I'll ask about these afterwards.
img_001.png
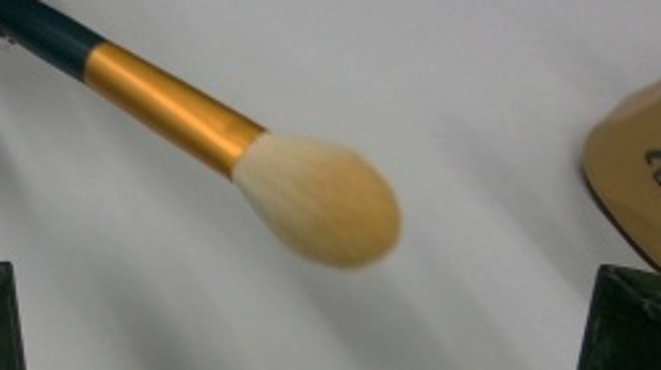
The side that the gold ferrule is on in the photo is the left.
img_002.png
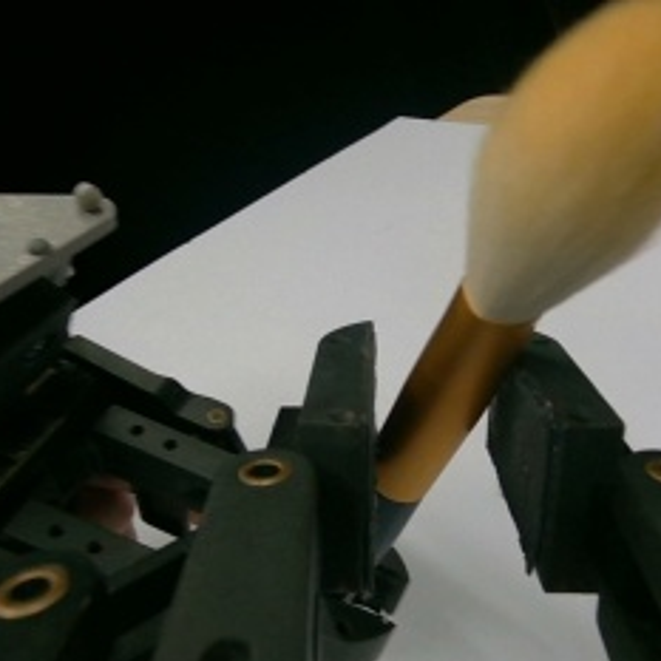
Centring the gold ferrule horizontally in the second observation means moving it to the left.
